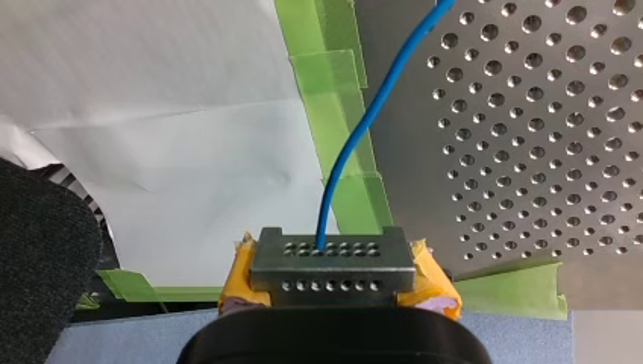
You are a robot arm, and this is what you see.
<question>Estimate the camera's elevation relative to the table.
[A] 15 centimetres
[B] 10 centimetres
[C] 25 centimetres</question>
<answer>[C]</answer>
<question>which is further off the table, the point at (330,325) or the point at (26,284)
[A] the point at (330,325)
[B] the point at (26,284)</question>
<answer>[A]</answer>
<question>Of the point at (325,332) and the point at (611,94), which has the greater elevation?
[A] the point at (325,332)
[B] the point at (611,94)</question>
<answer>[A]</answer>
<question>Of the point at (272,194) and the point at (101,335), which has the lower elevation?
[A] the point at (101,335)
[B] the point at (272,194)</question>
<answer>[B]</answer>
